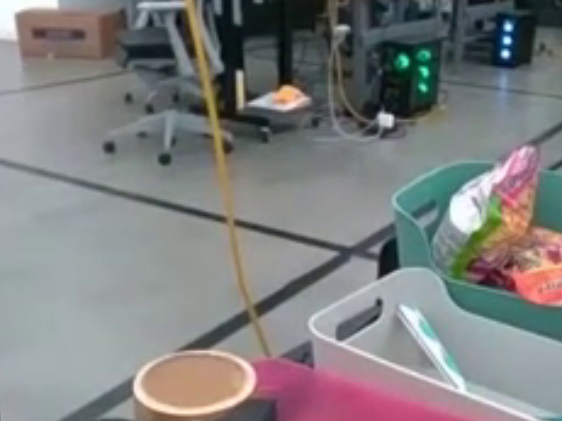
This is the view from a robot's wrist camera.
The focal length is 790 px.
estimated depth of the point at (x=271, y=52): 5107mm
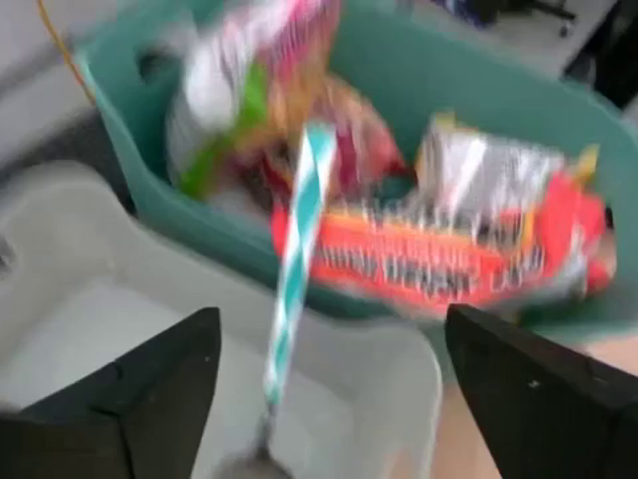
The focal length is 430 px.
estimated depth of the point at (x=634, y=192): 231mm
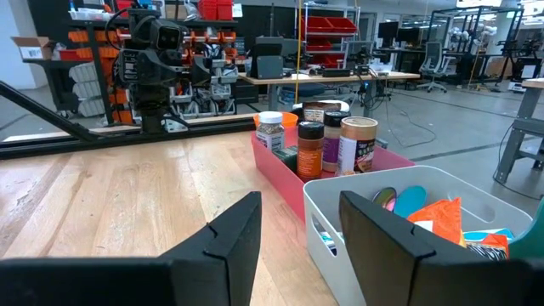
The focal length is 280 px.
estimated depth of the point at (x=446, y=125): 3697mm
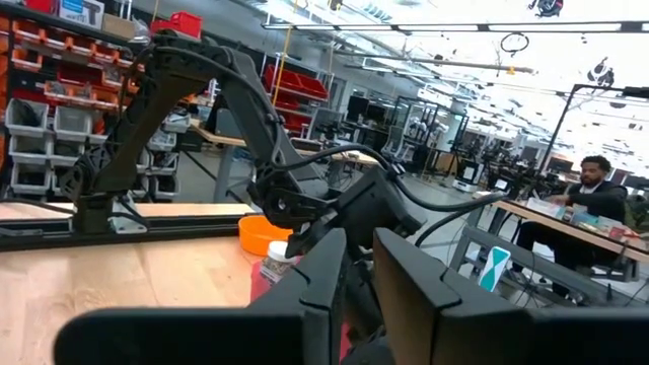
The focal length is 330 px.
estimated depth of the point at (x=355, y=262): 336mm
